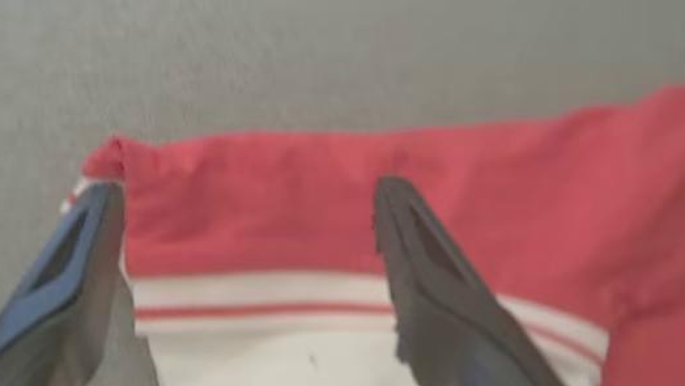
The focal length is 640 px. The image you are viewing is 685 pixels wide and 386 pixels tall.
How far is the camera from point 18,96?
0.252 meters

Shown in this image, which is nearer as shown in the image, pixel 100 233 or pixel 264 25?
pixel 100 233

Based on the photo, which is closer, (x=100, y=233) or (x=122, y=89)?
(x=100, y=233)

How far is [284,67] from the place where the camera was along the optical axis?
0.300 m

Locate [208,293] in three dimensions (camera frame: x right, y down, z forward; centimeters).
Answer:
(-4.1, 3.1, 19.6)

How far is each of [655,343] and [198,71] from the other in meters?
0.209

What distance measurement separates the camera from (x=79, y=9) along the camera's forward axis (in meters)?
0.296

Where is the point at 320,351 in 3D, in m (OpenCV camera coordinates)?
(-0.007, 0.049, 0.204)

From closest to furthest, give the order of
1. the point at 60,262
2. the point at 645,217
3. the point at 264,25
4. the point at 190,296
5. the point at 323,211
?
1. the point at 60,262
2. the point at 190,296
3. the point at 323,211
4. the point at 645,217
5. the point at 264,25

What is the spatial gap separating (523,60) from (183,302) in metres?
0.231

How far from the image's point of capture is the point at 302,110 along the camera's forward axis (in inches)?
11.19

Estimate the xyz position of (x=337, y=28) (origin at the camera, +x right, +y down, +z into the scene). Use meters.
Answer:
(-0.002, -0.085, 0.328)

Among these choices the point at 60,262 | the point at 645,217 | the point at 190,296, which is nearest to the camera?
the point at 60,262

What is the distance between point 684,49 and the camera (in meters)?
0.390

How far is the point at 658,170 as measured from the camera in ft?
0.902

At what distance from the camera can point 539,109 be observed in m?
0.321

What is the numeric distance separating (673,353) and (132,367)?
0.186 metres

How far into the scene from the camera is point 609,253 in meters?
0.239

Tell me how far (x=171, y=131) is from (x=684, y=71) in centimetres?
28.5

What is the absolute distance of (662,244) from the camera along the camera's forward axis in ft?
0.845

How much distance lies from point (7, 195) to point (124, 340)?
74 millimetres

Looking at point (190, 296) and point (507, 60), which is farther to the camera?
point (507, 60)

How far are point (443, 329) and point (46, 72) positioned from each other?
0.241 meters
